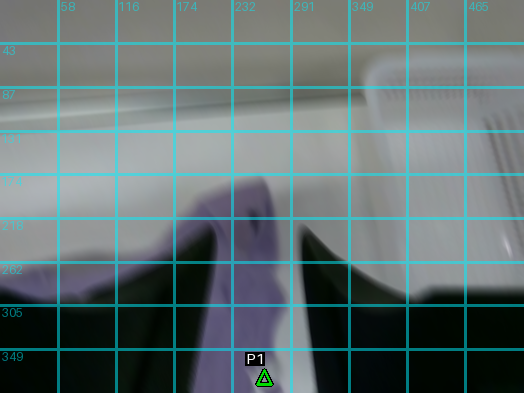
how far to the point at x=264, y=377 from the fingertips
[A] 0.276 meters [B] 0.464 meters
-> A
